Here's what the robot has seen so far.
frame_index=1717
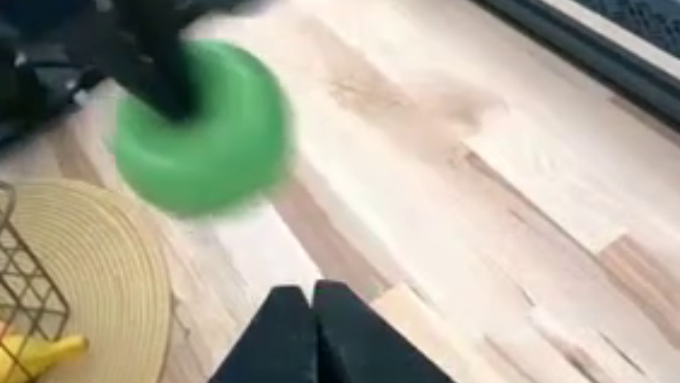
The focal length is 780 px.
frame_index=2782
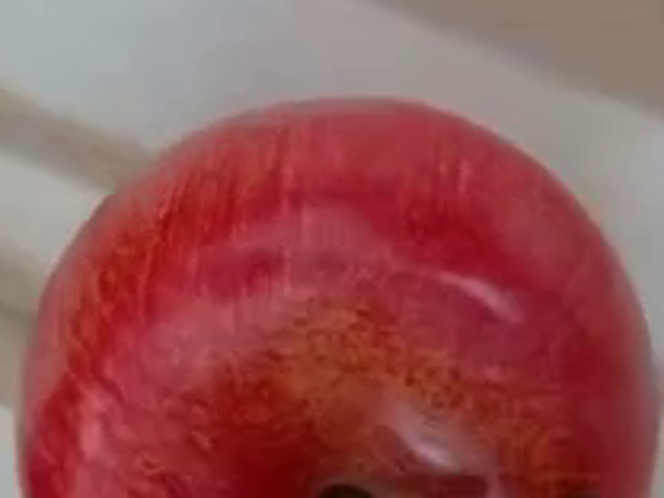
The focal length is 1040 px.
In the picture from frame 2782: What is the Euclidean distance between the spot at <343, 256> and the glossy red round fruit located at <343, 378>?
12 mm.
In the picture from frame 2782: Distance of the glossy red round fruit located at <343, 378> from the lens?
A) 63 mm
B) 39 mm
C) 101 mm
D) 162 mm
C
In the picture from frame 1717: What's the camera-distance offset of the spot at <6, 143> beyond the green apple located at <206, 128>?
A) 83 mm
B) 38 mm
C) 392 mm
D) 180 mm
C
